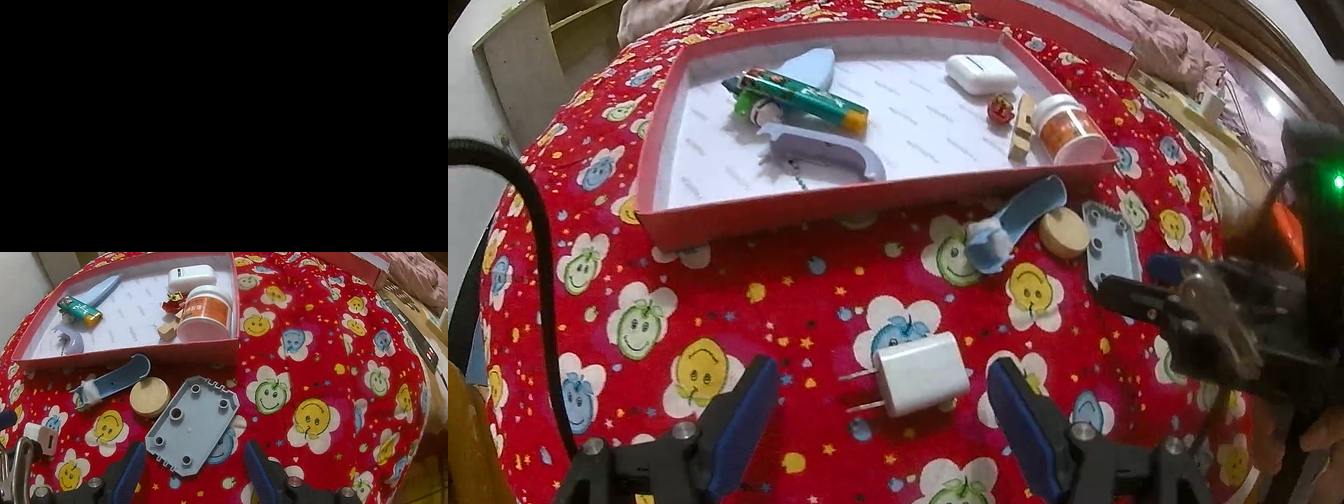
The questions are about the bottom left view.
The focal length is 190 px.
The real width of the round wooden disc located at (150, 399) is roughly 0.031 metres.
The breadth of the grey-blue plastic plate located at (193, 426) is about 0.044 metres.
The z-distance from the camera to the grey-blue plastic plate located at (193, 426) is 0.134 metres.
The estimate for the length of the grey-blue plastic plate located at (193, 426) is 0.069 metres.
